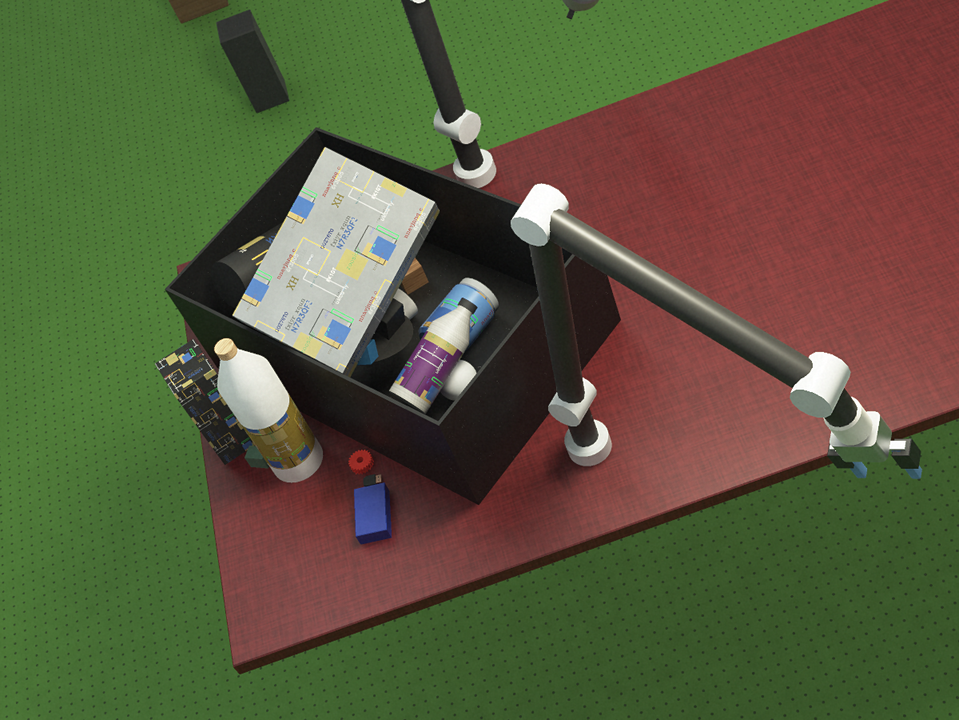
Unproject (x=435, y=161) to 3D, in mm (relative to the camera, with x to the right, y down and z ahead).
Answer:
(-120, -548, 4112)

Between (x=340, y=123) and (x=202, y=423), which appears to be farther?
(x=340, y=123)

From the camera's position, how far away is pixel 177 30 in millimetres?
4802

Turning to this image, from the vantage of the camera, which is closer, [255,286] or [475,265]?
[255,286]

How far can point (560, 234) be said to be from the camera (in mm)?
1827

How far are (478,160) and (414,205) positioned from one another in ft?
1.363

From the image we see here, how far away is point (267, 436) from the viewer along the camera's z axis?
2.323 m

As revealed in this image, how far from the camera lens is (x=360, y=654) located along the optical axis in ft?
10.622

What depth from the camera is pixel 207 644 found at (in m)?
3.357

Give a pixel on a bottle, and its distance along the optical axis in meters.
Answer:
(435, 358), 2.328 meters

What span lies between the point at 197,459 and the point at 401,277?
152.1cm

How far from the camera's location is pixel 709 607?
3.084m

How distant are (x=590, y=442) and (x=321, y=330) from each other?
0.447 meters

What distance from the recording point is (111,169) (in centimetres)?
446.6

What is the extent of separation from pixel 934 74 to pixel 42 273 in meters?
2.651

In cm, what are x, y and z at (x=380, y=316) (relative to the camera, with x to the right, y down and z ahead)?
(-15.5, -6.8, 232.7)

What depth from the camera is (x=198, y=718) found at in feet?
10.656

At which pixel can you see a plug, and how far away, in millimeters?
[372, 480], 2375 millimeters

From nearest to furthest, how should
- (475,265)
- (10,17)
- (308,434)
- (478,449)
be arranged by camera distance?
1. (478,449)
2. (308,434)
3. (475,265)
4. (10,17)
